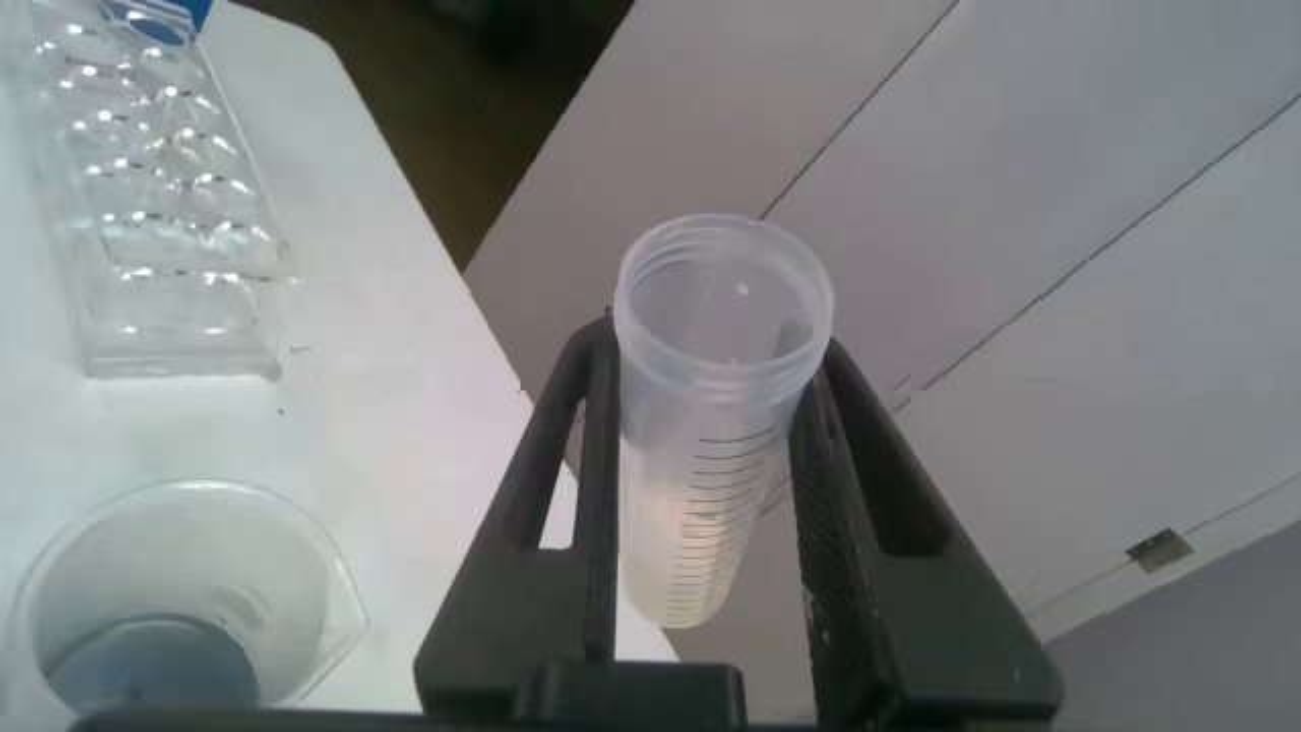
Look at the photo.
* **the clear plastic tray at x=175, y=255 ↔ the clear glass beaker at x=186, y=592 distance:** 0.153 m
